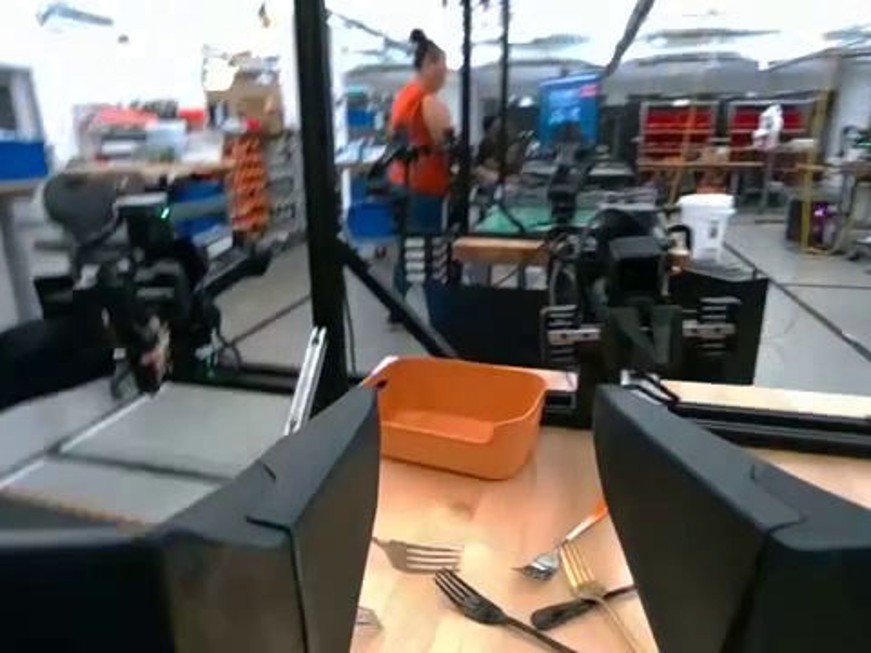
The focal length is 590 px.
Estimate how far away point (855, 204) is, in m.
4.722
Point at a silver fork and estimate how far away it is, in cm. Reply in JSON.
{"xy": [418, 559], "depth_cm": 51.8}
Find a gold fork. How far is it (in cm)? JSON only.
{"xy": [587, 586], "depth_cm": 48.0}
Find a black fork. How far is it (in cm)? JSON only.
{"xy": [478, 608], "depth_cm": 45.9}
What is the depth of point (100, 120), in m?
3.513
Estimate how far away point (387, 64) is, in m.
4.350
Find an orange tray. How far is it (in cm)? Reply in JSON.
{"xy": [461, 407], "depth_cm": 76.8}
